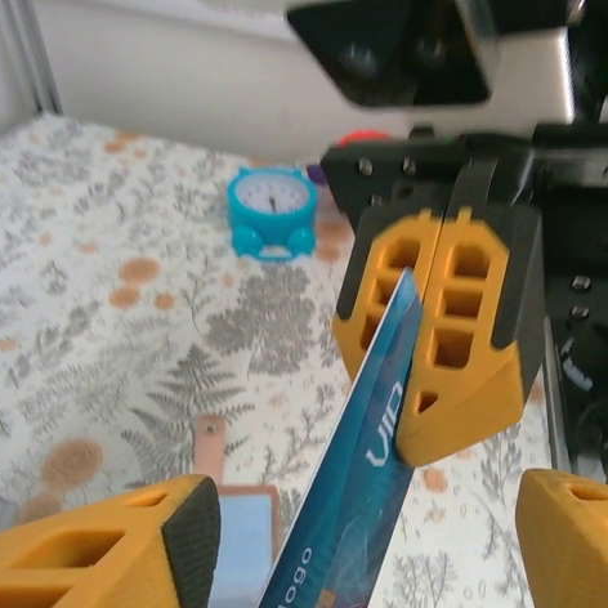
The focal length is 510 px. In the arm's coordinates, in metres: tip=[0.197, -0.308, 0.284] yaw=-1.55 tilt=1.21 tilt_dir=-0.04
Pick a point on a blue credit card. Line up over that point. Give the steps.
Blue credit card: pixel (360, 497)
Going straight down, the gripper lands at: (355, 533)
Error right in the image ≈ 0.000 m
Error up in the image ≈ 0.007 m
Image right, in the arm's axes = (cos(yaw), sin(yaw)) = (cos(-1.55), sin(-1.55)) = (0.021, -1.000)
Image up, in the arm's axes = (-sin(yaw), cos(yaw)) = (1.000, 0.021)
Move = error right × image right + error up × image up = 0.000 × (0.021, -1.000) + 0.007 × (1.000, 0.021) = (0.007, 0.000) m
Goal = tip + move = (0.197, -0.308) + (0.007, 0.000) = (0.204, -0.308) m
Distance to move = √(0.007² + 0.000²) = 0.007 m
Lined up to begin with (within 0.02 m)? 0.007 < 0.02, so yes
